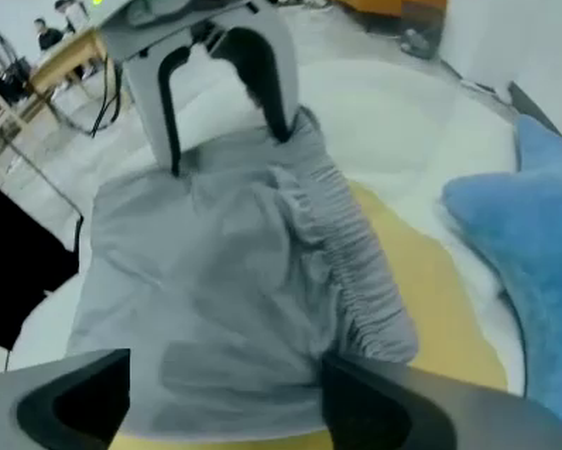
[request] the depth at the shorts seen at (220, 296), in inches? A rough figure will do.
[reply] 4 inches
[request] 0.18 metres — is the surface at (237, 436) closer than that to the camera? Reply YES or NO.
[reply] YES
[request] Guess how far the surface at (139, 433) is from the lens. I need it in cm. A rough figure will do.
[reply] 7 centimetres
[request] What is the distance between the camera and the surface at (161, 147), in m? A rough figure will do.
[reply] 0.13 metres
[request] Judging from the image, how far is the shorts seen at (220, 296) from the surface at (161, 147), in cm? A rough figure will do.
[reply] 11 centimetres
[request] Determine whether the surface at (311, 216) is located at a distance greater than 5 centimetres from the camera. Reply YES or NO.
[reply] YES
